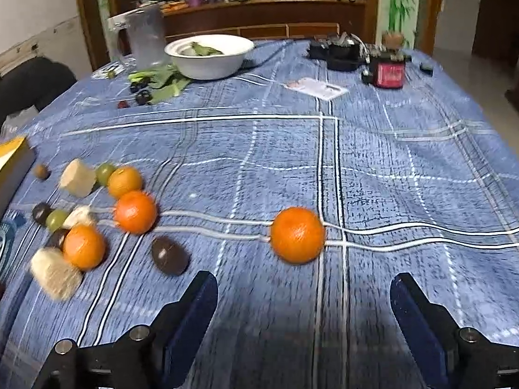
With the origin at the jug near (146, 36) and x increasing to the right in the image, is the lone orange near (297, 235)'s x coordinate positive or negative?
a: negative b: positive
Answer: b
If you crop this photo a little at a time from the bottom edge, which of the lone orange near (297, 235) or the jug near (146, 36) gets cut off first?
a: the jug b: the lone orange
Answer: b
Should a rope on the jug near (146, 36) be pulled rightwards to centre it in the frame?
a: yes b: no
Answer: a
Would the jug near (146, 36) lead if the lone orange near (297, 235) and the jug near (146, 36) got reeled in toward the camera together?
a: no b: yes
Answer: a
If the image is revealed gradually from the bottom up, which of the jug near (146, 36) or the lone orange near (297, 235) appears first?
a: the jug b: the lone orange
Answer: b
